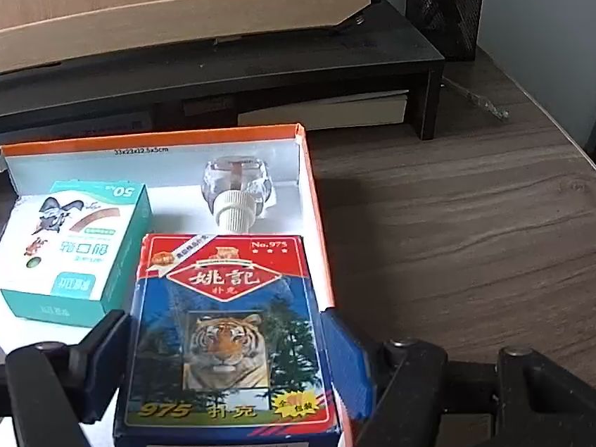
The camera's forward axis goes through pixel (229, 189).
xyz of the tiger relative to the camera, in inches, axes x right, y up, z backward.
(0.0, -1.6, -5.1)

